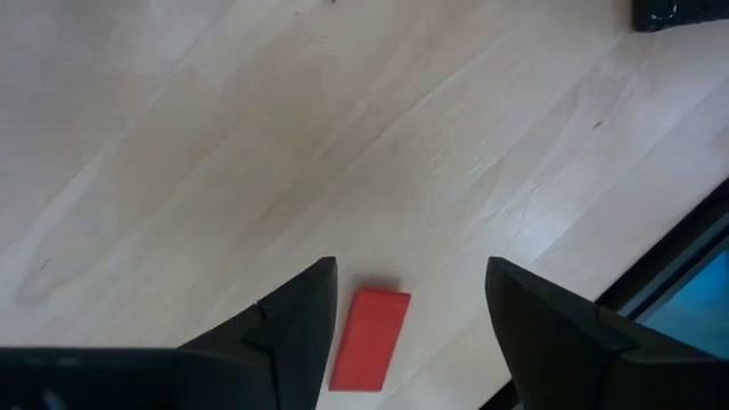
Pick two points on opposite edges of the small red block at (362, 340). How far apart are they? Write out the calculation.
Physical span ≈ 2.1 cm
Edge pixels: (343, 335), (393, 348)
Span in pixels = √((393 − 343)² + (348 − 335)²) = 52 px
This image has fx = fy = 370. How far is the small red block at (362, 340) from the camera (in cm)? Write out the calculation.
Depth = focal length × physical span / span in pixels = 370 × 2.1 / 52 = 14.9 cm
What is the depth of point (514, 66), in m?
0.127
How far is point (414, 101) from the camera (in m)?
0.122
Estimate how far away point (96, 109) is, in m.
0.102
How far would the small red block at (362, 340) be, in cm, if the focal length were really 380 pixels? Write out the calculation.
Depth = focal length × physical span / span in pixels = 380 × 2.1 / 52 = 15.3 cm
